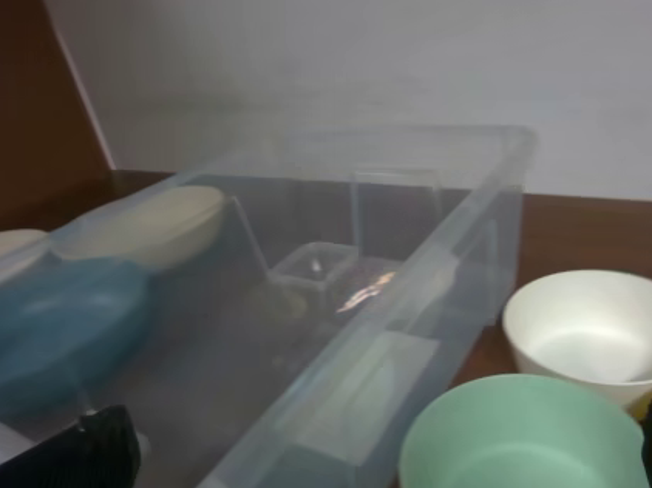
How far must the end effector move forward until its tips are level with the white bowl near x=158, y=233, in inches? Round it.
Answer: 12in
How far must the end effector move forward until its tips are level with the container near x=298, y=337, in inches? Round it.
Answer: 11in
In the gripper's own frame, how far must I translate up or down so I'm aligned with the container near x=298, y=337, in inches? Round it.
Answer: down 7in
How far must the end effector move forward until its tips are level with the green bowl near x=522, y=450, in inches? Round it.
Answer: 6in
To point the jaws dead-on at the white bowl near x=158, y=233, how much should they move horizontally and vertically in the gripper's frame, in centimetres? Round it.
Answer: left 19cm / down 9cm
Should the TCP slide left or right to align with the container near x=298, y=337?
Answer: left
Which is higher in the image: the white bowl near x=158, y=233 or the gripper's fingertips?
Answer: the white bowl near x=158, y=233
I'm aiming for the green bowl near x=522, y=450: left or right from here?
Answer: right
